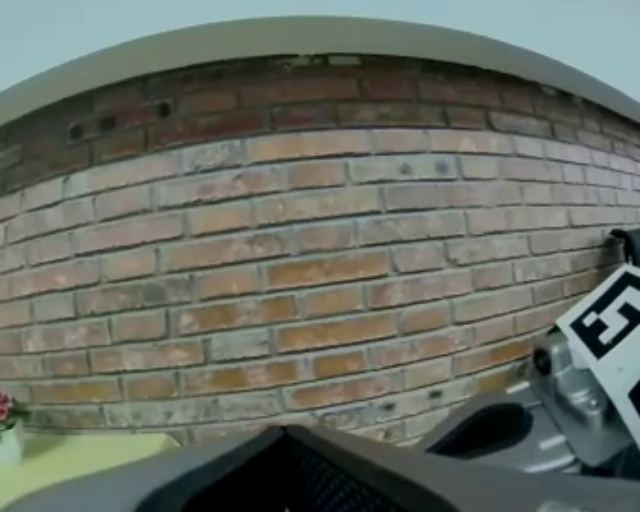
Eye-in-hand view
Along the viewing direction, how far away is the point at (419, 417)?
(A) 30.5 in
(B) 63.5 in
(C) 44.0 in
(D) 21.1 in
(D)
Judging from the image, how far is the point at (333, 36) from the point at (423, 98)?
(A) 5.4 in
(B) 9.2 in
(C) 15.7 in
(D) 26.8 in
(B)
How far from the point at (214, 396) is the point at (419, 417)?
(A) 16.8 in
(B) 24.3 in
(A)
